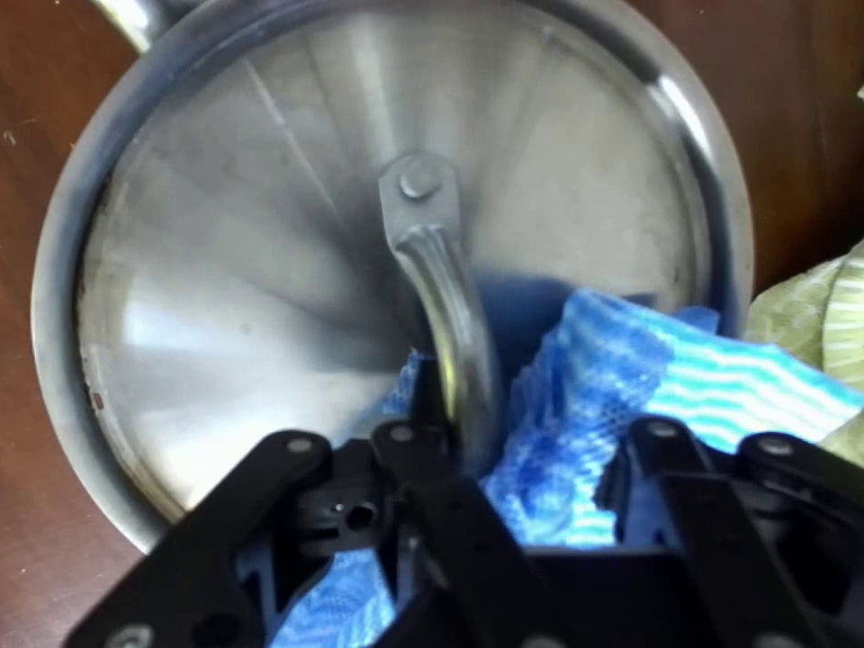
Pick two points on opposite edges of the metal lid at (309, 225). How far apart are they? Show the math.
Physical size ≈ 17.1 cm
Edge pixels: (34, 325), (700, 85)
Size in pixels = √((700 − 34)² + (325 − 85)²) = 708 px
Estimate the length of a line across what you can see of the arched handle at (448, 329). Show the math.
Physical size ≈ 7.5 cm
Edge pixels: (410, 155), (480, 475)
Size in pixels = √((480 − 410)² + (475 − 155)²) = 328 px
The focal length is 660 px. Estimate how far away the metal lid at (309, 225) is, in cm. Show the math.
Distance = focal length × physical size / size in pixels = 660 × 17.1 / 708 = 15.9 cm
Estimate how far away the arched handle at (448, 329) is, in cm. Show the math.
Distance = focal length × physical size / size in pixels = 660 × 7.5 / 328 = 15.1 cm
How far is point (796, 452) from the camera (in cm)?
11.7
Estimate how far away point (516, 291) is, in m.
0.169
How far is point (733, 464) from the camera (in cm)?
12.4
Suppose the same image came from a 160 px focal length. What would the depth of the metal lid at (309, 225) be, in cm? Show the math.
Distance = focal length × physical size / size in pixels = 160 × 17.1 / 708 = 3.9 cm
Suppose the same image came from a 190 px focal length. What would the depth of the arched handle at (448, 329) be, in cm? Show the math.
Distance = focal length × physical size / size in pixels = 190 × 7.5 / 328 = 4.3 cm
